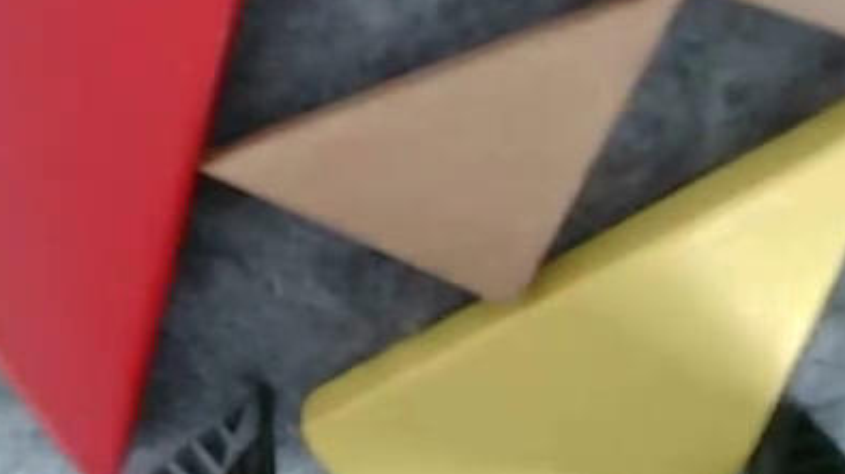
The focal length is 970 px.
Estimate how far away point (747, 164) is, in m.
0.104
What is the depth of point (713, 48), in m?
0.101
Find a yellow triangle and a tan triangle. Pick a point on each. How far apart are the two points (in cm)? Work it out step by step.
Yellow triangle: pixel (599, 434), depth ≈ 11.5 cm
Tan triangle: pixel (451, 176), depth ≈ 9.9 cm
Offset in the image plane ≈ 3.4 cm
Depth offset = 11.5 - 9.9 = 1.6 cm
Distance = √(offset in the image plane² + depth offset²) = √(3.4² + 1.6²) = 3.8 cm
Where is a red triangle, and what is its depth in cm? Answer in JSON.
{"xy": [3, 50], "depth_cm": 9.1}
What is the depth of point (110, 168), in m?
0.096
